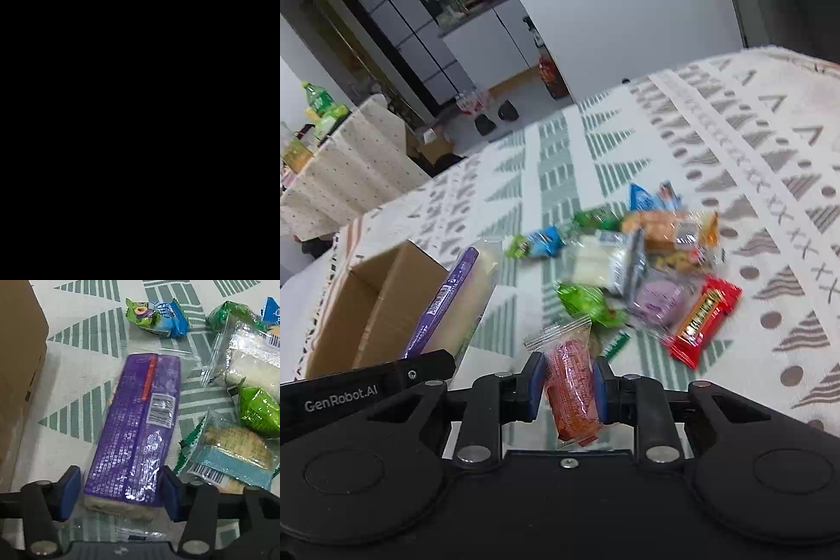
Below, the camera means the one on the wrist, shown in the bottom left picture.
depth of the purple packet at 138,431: 14.6 cm
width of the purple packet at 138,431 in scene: 4.0 cm
